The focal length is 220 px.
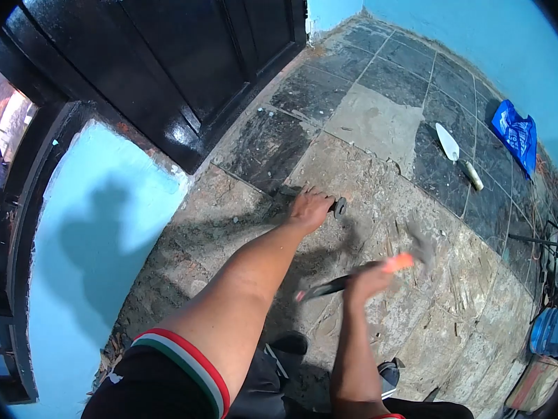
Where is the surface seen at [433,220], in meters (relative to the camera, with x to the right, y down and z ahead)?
(0.516, 0.036, 0.587)

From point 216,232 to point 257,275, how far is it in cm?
42.9

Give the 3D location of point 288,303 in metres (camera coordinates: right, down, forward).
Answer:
(0.029, 0.270, 0.579)

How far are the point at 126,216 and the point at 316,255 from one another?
561 mm

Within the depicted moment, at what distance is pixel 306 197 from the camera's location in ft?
1.691

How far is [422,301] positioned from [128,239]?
930 mm

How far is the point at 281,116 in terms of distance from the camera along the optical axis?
739 millimetres

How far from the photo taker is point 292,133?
0.715 meters

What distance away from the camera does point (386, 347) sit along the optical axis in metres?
0.504

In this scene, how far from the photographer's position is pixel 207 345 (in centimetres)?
16.9

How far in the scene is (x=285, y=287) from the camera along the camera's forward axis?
23.55 inches

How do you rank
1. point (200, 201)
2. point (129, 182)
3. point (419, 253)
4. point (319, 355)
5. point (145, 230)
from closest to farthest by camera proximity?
point (419, 253), point (129, 182), point (319, 355), point (145, 230), point (200, 201)

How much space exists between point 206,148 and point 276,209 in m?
0.322

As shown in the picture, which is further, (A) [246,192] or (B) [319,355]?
(A) [246,192]

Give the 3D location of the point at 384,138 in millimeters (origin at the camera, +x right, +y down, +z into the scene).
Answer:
(379, -255, 677)

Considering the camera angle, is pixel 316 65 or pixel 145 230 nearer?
pixel 145 230

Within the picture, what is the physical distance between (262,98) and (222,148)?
10.29 inches

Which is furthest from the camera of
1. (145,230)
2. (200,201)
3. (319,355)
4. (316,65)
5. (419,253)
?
(316,65)

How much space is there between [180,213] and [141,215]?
0.166m

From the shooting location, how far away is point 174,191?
0.654 meters

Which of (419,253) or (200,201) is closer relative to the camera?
(419,253)

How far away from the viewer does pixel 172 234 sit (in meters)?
0.693

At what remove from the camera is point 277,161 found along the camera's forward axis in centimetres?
69.2
